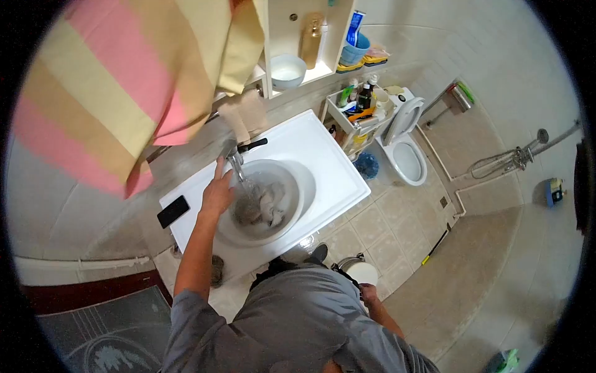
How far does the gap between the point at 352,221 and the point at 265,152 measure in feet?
3.594

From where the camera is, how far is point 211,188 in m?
0.493

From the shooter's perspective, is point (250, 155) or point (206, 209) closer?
point (206, 209)

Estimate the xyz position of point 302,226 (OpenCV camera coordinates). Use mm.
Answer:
(18, 153, 717)

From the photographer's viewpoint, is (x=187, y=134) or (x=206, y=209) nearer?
(x=187, y=134)

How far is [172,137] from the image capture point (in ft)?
1.050

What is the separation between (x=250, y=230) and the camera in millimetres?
740

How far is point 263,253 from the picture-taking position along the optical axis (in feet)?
2.239

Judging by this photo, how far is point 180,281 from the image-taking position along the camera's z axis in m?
0.318

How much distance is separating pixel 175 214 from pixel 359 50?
0.897 m

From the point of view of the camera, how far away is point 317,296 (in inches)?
13.49

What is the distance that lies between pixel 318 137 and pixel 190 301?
738mm

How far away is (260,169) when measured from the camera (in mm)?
784

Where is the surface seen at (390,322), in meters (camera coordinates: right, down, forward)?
(0.267, 0.392, 0.398)

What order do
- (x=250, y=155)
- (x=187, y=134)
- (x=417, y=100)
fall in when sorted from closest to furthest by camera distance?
(x=187, y=134) → (x=250, y=155) → (x=417, y=100)

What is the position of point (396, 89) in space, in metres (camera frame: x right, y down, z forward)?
(0.660, -0.653, 1.042)

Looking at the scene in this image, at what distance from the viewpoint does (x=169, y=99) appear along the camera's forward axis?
26.9cm

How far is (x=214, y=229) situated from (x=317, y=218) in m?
0.419

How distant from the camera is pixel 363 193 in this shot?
2.491 ft

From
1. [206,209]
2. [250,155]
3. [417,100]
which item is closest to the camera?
[206,209]

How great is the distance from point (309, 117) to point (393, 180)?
52.99 inches

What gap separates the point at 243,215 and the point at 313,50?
2.087 feet
